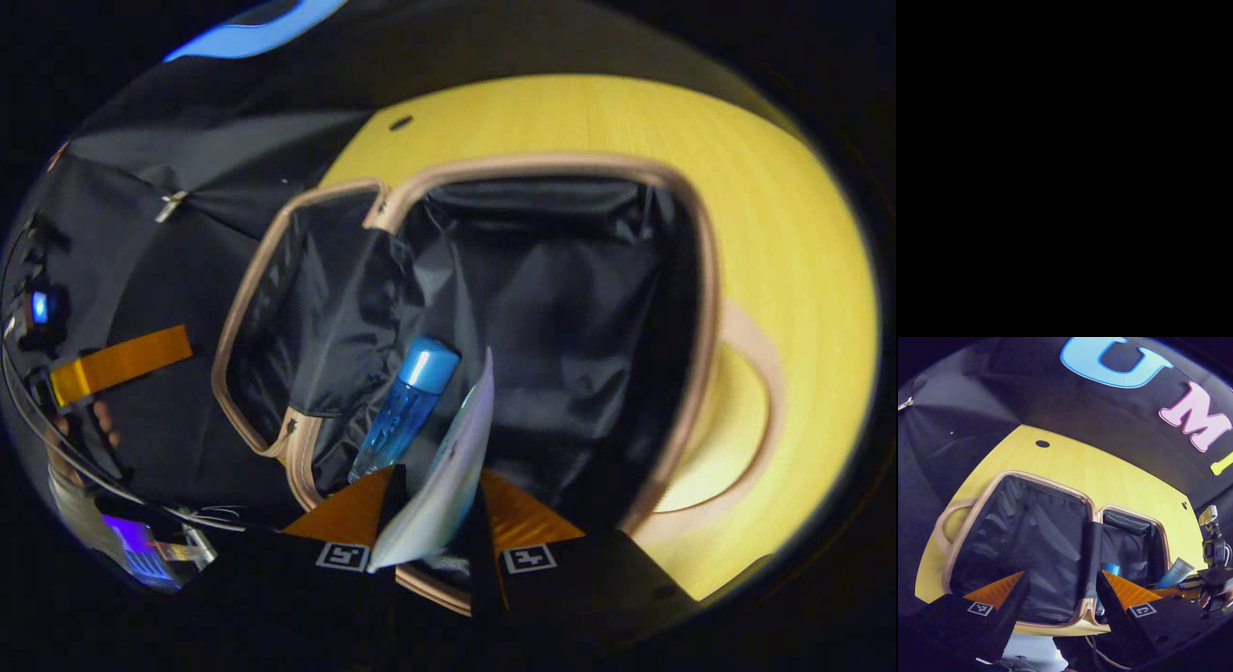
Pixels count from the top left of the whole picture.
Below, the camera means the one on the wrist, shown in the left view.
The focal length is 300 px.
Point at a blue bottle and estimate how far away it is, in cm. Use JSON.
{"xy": [404, 411], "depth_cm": 20.8}
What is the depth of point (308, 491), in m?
0.191
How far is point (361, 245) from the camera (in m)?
0.224
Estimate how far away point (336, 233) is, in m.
0.272
